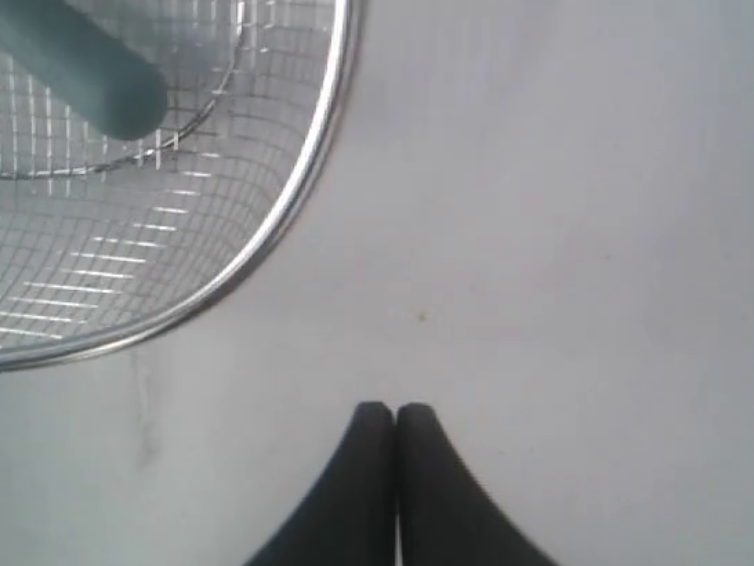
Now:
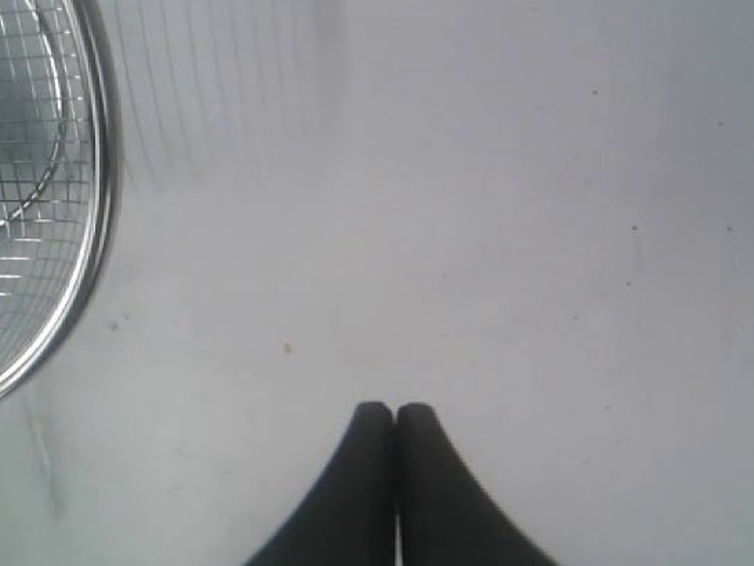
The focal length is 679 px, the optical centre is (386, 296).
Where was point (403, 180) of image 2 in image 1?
[584, 150]
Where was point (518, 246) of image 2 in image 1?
[696, 233]
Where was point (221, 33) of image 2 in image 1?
out of view
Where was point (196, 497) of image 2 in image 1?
[301, 459]
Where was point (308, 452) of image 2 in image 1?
hidden
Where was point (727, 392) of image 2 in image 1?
out of view
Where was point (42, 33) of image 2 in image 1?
out of view
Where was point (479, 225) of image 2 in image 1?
[658, 207]
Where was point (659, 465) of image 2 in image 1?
out of view
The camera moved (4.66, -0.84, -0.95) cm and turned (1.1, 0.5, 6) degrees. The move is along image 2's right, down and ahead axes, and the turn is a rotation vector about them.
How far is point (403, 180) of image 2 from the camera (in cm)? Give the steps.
In image 1: (584, 150)
Lens distortion: small
Corrected for the turn = (584, 150) rotated by (-1.1, -0.5, -6) degrees = (561, 144)
Disparity in x = 561 - 403 = 158 px
Pixels from centre = 561 - 386 = 175 px
Depth = (focal length * move right - pixels from centre * move ahead) / disparity = (679 * 4.66 - 175 * (-0.95)) / 158 = (3164.14 - (-166.25)) / 158 = 3330.39 / 158 = 21.1 cm
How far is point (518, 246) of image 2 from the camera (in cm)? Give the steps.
In image 1: (696, 233)
Lens distortion: small
Corrected for the turn = (696, 233) rotated by (-1.1, -0.5, -6) degrees = (681, 215)
Disparity in x = 681 - 518 = 163 px
Pixels from centre = 681 - 386 = 295 px
Depth = (focal length * move right - pixels from centre * move ahead) / disparity = (679 * 4.66 - 295 * (-0.95)) / 163 = (3164.14 - (-280.25)) / 163 = 3444.39 / 163 = 21.1 cm
